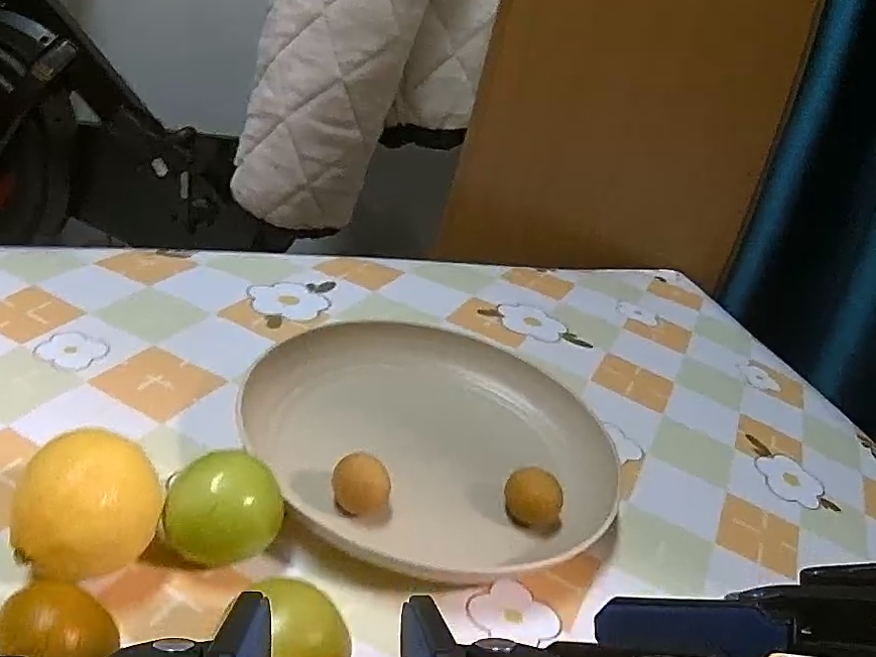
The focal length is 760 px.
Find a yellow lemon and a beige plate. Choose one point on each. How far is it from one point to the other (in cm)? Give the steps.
Yellow lemon: pixel (88, 500), depth ≈ 26.5 cm
Beige plate: pixel (452, 409), depth ≈ 42.4 cm
Gap across the image ≈ 16.2 cm
Depth gap = 42.4 - 26.5 = 15.9 cm
Straight-line distance = √(gap across the image² + depth gap²) = √(16.2² + 15.9²) = 22.7 cm
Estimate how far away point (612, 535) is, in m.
0.370
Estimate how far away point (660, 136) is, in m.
0.666
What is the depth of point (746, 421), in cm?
48.7
